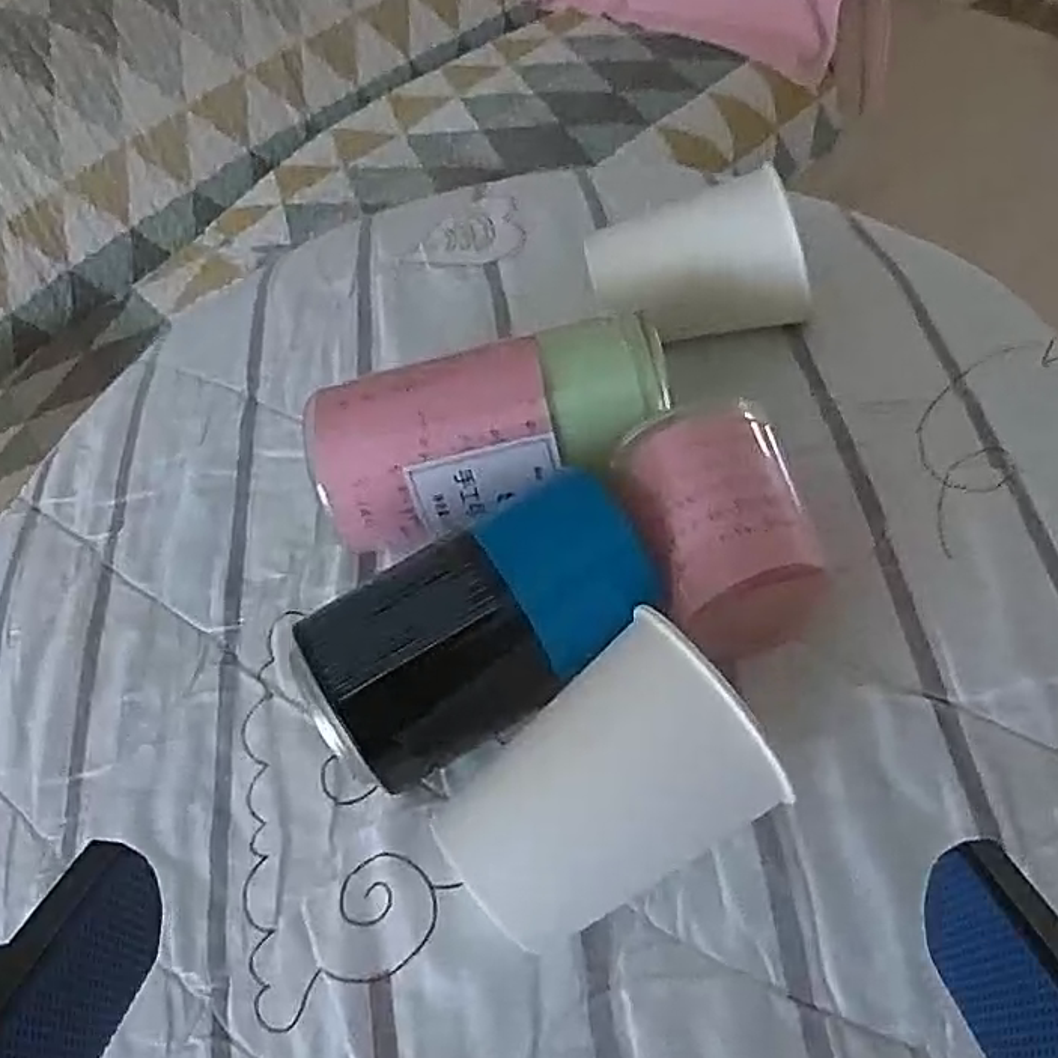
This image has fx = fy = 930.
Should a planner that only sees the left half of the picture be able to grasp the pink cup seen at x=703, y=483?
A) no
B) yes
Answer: A)
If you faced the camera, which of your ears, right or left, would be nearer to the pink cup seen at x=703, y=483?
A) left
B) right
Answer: A)
